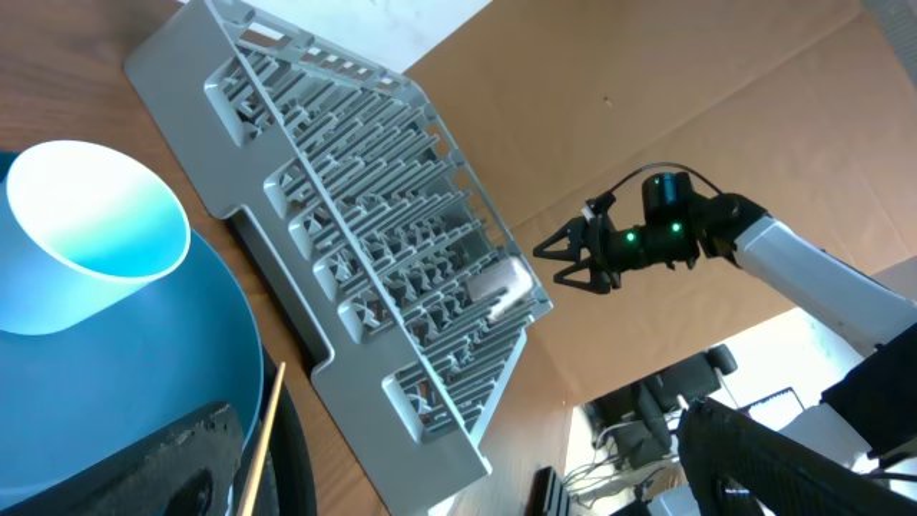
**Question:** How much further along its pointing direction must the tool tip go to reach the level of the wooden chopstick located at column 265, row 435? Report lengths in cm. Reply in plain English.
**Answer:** Moving straight along its axis, the tool tip reaches the level of the wooden chopstick located at column 265, row 435 after 15.3 cm.

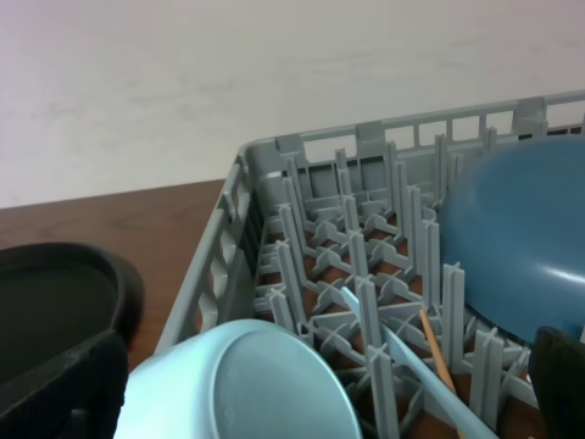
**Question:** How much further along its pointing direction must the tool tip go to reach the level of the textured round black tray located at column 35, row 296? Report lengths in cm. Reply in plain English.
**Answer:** Moving straight along its axis, the tool tip reaches the level of the textured round black tray located at column 35, row 296 after 26.3 cm.

